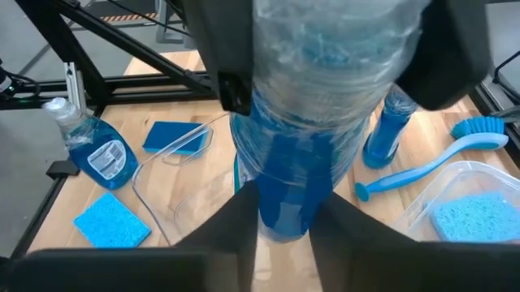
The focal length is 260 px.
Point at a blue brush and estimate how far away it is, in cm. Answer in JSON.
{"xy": [483, 141], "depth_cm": 39.4}
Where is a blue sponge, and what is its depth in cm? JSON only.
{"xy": [112, 228], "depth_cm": 37.5}
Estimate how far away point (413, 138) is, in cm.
43.9
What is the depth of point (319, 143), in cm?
6.7
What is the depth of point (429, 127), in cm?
45.0
